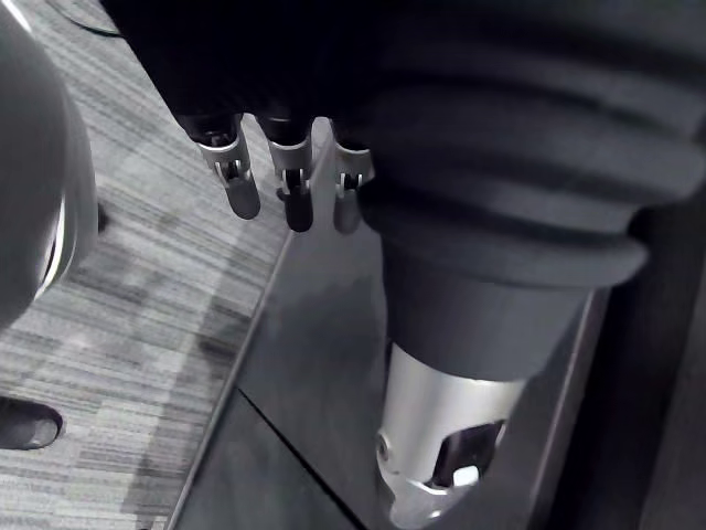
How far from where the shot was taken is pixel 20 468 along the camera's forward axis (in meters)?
0.460

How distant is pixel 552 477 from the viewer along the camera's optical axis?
111mm

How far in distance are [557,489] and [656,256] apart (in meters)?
0.085

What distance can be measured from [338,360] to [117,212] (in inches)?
18.86

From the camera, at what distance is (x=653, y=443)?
0.308 feet

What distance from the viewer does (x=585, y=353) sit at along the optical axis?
0.118 meters

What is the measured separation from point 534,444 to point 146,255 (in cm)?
59.6

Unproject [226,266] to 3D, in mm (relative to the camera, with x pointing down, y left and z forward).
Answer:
(-12, 249, 613)

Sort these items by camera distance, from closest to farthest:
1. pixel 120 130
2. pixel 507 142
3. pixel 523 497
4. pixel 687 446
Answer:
pixel 507 142, pixel 687 446, pixel 523 497, pixel 120 130

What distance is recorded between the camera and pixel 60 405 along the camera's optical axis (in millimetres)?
485

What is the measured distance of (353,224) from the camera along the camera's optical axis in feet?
0.593

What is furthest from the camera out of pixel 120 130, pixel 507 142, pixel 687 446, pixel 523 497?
pixel 120 130

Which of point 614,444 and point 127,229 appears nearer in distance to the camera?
point 614,444

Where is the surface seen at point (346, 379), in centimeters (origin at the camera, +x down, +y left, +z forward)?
(7.2, 1.0, 22.4)

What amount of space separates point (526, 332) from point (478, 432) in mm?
30

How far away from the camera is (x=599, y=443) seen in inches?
4.11

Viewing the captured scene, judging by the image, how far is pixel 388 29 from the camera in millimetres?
45

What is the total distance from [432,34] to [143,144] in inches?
24.79

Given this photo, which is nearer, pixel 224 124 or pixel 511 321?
pixel 511 321

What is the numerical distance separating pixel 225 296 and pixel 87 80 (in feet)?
1.263

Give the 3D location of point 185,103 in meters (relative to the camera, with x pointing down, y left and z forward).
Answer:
(-0.044, 0.046, 0.087)

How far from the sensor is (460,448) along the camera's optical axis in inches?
3.15
